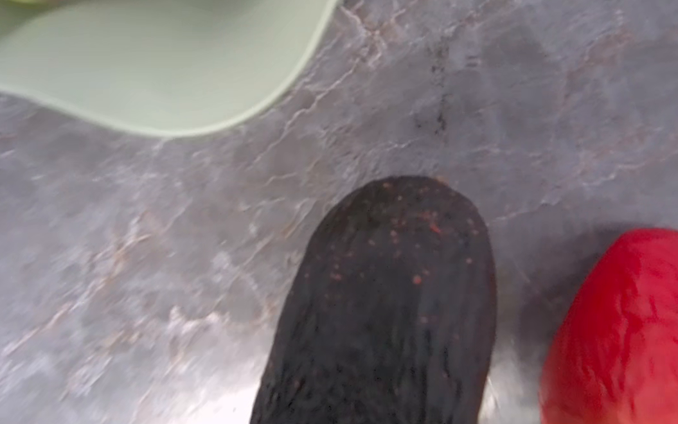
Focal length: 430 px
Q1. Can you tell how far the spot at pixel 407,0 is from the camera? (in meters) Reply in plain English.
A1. In camera coordinates, the spot at pixel 407,0 has a depth of 0.136 m.

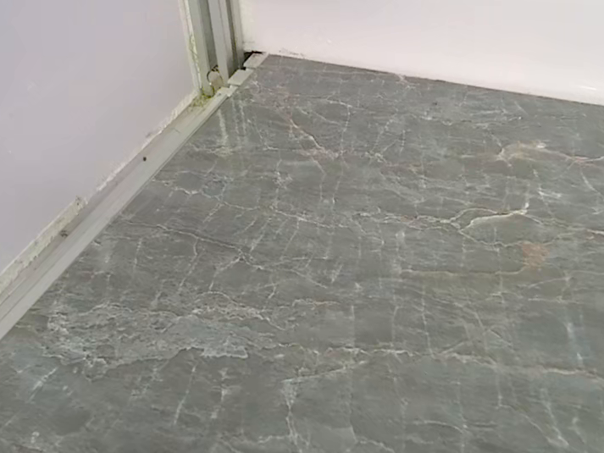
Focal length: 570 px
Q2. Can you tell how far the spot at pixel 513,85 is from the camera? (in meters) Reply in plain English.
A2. In camera coordinates, the spot at pixel 513,85 has a depth of 0.423 m.

